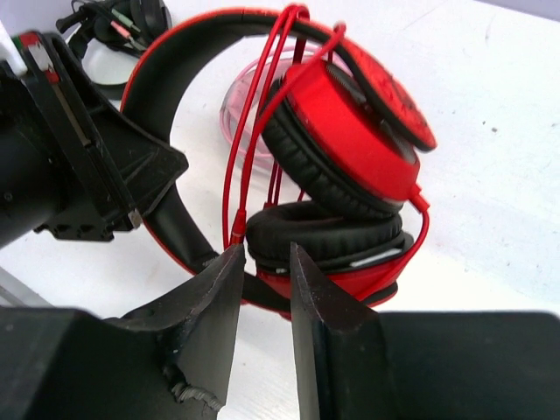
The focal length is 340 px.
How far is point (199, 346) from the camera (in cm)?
7.0
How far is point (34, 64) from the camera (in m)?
0.137
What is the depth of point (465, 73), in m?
0.487
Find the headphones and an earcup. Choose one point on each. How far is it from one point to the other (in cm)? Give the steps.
Headphones: at (345, 135), depth: about 14.2 cm
Earcup: at (335, 241), depth: about 15.2 cm
Offset across the image: about 4.5 cm
Depth offset = 15.2 - 14.2 = 1.0 cm
Total distance = sqrt(offset across the image^2 + depth offset^2) = sqrt(4.5^2 + 1.0^2) = 4.6 cm
